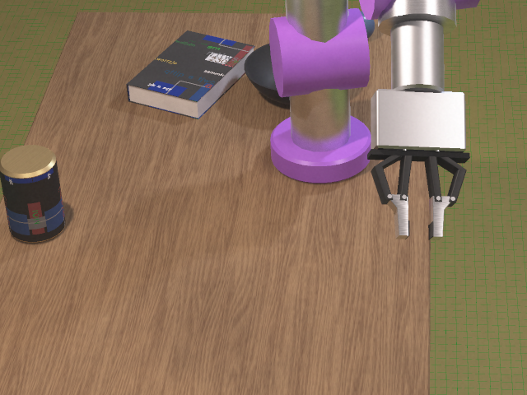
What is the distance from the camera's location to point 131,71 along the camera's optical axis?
89.72 inches

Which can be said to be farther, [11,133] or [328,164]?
[11,133]

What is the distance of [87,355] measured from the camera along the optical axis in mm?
1742

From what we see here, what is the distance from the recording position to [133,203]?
1991 millimetres

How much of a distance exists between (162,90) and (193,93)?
0.156 ft

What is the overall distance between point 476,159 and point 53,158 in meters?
1.569

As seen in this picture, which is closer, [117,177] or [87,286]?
[87,286]

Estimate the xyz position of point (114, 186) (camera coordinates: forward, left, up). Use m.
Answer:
(2.026, 0.204, 0.015)

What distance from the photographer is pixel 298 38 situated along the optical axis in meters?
1.915

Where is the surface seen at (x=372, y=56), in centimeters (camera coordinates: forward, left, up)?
(228.5, -16.9, 21.8)

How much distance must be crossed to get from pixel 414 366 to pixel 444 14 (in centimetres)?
42.4

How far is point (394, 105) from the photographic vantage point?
1.513 m

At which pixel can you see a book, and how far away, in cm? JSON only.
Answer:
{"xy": [190, 75], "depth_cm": 220.0}

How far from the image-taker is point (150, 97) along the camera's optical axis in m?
2.182

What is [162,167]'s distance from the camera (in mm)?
2059

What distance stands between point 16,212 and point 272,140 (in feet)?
1.224

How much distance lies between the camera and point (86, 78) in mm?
2266

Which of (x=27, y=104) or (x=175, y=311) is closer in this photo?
(x=175, y=311)
